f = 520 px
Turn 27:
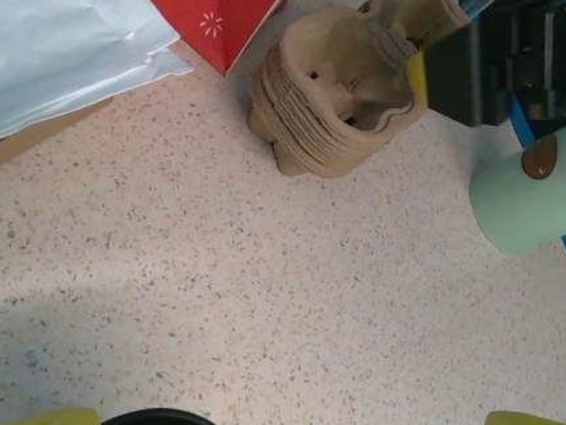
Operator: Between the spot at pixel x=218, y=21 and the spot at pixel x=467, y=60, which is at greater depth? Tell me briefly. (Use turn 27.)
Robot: The spot at pixel x=218, y=21 is farther.
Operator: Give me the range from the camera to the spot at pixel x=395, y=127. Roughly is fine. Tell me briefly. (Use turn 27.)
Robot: The camera is 37 cm from the spot at pixel x=395, y=127.
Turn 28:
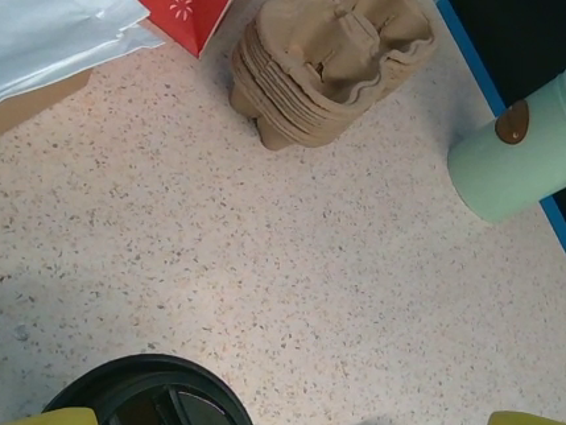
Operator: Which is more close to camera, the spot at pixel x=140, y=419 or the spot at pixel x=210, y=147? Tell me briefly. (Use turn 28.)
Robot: It's the spot at pixel x=140, y=419.
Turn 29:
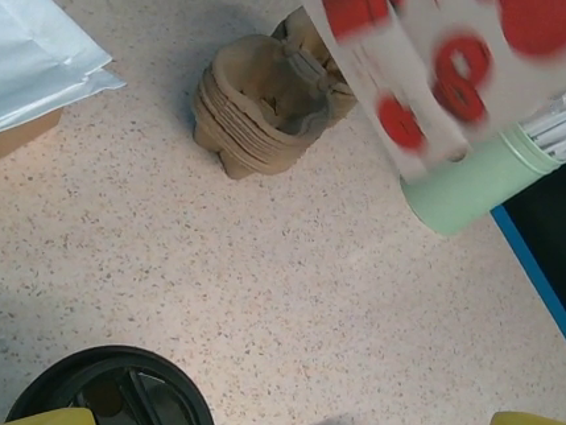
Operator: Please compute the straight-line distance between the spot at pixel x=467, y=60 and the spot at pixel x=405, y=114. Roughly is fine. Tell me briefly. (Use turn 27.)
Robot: Roughly 9 cm.
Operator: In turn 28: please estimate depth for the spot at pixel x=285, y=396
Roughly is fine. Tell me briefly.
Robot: Looks like 34 cm.
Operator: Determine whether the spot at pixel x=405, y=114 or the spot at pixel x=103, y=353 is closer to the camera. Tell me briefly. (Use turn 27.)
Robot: It looks like the spot at pixel x=103, y=353 is nearer.
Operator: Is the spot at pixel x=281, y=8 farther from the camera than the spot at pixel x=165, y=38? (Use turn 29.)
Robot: Yes
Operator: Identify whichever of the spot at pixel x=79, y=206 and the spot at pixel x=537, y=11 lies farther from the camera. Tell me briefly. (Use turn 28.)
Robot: The spot at pixel x=537, y=11 is the more distant one.
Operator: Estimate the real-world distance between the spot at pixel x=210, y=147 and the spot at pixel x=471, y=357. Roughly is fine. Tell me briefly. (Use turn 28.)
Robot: Roughly 30 cm in a straight line.
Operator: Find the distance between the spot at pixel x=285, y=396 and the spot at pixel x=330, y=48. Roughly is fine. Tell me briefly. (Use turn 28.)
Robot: Roughly 27 cm.
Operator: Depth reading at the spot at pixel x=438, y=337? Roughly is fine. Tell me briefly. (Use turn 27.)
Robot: About 46 cm.
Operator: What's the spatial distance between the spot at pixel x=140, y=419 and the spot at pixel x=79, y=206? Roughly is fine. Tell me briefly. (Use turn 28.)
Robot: About 19 cm, straight-line.
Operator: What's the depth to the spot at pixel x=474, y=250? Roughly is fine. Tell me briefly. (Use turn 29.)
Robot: That's 66 cm.
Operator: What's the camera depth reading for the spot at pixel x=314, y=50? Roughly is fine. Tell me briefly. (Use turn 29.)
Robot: Depth: 52 cm.
